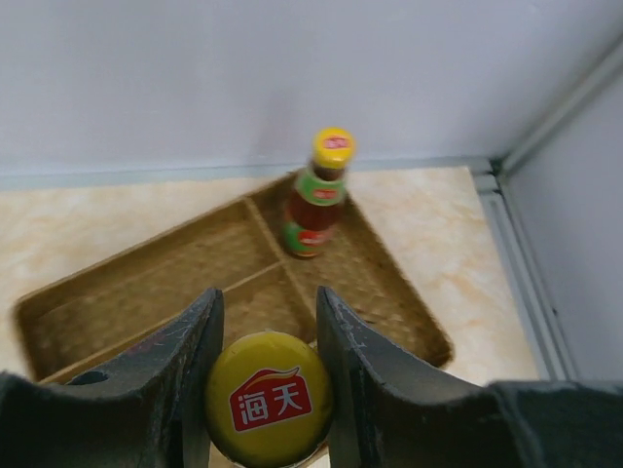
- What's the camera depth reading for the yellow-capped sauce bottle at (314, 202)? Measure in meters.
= 0.370
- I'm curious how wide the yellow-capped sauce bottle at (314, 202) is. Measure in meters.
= 0.047
